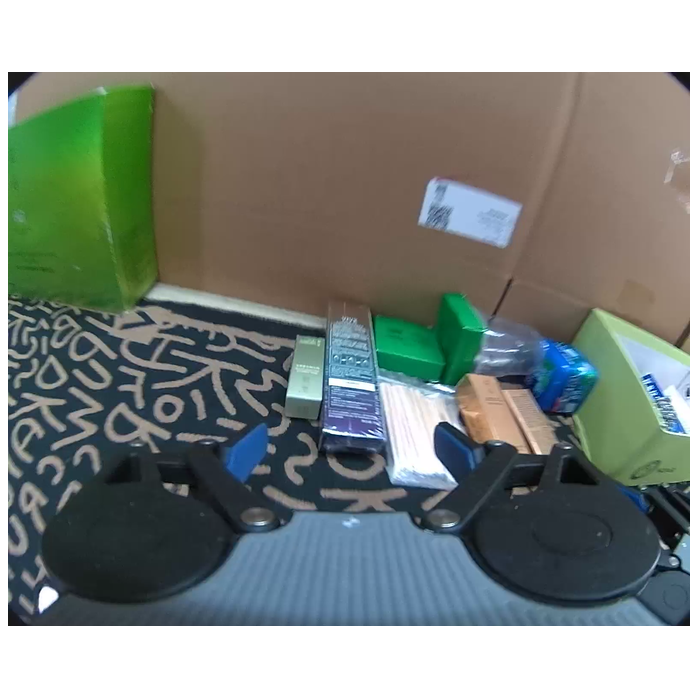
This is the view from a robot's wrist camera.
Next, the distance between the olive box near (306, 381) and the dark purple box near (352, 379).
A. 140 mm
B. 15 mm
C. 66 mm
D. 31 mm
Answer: D
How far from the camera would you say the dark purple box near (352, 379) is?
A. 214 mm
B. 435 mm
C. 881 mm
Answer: A
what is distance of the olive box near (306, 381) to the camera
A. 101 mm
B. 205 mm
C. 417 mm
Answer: B
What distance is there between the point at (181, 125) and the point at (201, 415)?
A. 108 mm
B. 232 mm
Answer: B
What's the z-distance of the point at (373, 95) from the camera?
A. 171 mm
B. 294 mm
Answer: A
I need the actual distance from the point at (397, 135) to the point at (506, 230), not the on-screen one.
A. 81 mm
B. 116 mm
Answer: B
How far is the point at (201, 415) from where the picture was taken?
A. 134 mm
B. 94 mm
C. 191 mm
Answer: C
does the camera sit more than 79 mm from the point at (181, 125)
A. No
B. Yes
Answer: B
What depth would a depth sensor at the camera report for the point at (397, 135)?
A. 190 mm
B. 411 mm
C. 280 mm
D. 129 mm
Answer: A
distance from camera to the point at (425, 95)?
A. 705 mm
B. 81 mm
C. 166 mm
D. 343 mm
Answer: C
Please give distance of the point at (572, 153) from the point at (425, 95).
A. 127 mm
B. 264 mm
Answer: A
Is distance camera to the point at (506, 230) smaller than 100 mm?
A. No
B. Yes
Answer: A
